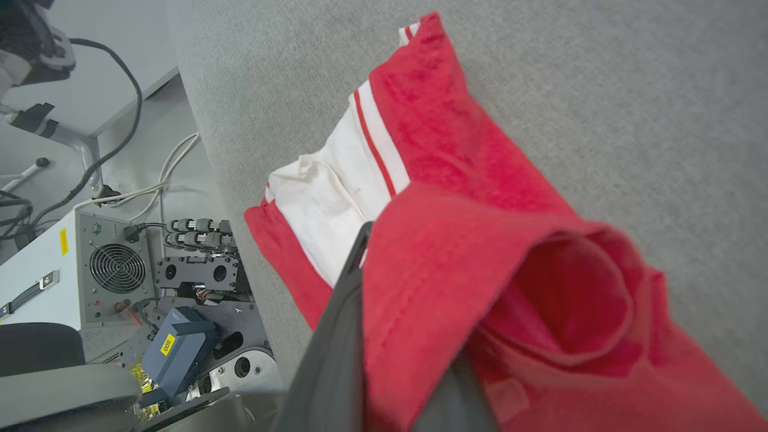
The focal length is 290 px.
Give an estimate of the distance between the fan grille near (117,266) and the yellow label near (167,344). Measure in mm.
310 mm
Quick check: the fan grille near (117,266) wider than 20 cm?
nope
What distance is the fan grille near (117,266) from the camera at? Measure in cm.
59.9 cm
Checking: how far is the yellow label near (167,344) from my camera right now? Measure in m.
0.423 m
